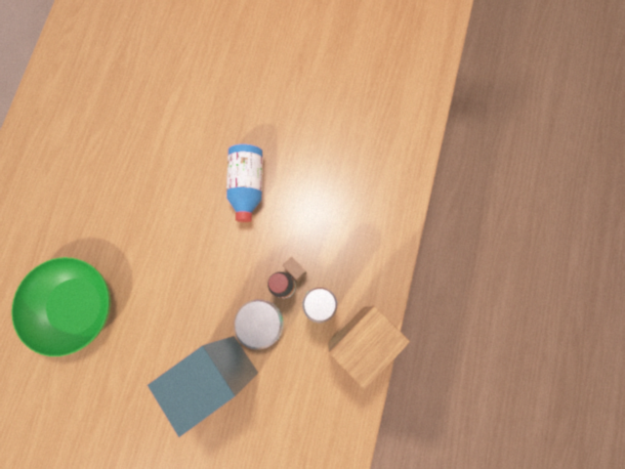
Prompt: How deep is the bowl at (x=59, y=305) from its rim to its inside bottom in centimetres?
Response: 3.8

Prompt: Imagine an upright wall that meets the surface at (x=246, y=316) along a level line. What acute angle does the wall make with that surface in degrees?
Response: 90

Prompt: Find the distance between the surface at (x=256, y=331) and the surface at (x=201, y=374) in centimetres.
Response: 17.6

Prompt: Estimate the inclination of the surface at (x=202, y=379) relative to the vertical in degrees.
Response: 90

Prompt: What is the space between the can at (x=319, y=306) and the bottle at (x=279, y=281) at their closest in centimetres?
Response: 2.6

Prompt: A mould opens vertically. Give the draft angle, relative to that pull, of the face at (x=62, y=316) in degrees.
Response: 90

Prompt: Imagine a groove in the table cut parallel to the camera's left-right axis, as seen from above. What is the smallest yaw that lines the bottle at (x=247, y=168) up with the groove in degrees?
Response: 90

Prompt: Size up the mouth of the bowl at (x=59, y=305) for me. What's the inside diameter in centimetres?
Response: 16.5

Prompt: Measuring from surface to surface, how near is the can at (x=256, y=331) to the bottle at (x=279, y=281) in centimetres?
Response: 1.5

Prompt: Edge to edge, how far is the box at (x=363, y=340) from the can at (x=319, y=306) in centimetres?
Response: 3.0

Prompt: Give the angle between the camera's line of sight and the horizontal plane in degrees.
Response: 80

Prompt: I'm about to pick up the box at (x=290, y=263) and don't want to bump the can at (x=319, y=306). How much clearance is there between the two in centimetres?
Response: 3.3

